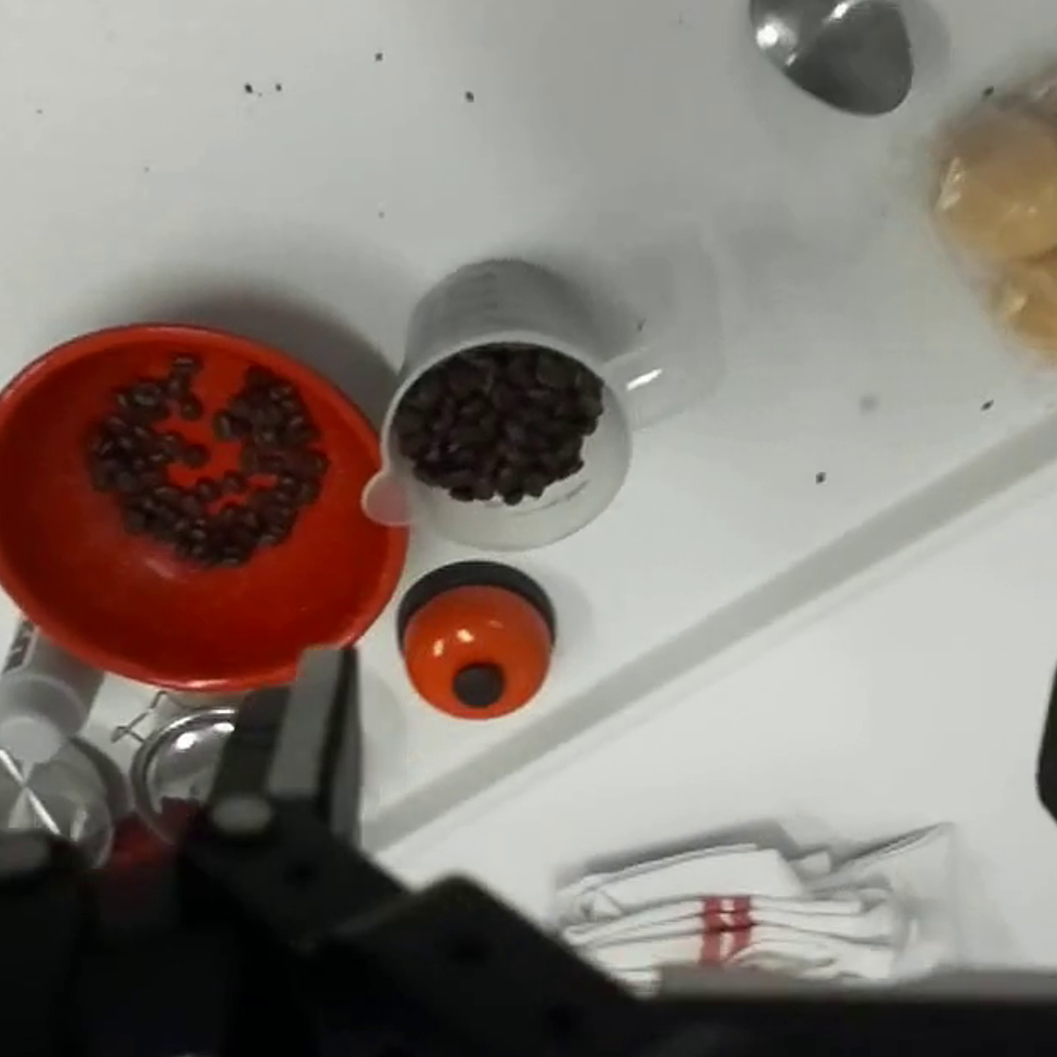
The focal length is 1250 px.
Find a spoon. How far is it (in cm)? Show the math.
Position in the image: (828, 21)
Edge pixels: (755, 27), (907, 27)
Apparent span = 907 - 755 = 152 px
Actual span ≈ 5.2 cm
Distance = focal length · actual span / apparent span = 1250 · 5.2 / 152 = 42.8 cm
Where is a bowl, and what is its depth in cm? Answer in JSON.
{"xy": [182, 625], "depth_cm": 52.2}
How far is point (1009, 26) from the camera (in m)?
0.432
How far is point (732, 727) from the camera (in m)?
0.608
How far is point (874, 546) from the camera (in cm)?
53.0
